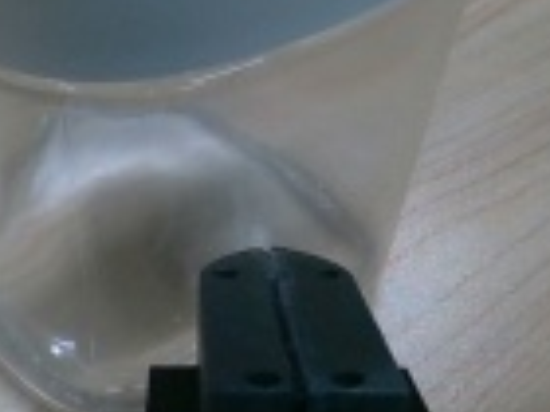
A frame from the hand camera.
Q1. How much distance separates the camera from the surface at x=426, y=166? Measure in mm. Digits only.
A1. 175

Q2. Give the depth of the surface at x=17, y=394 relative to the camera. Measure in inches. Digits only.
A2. 5.1

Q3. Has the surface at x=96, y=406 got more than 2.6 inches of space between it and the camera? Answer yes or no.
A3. Yes

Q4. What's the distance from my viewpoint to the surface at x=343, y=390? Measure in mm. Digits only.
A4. 78

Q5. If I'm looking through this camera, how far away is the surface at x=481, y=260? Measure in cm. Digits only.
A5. 15.9

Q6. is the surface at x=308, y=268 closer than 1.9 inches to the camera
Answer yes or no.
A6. No

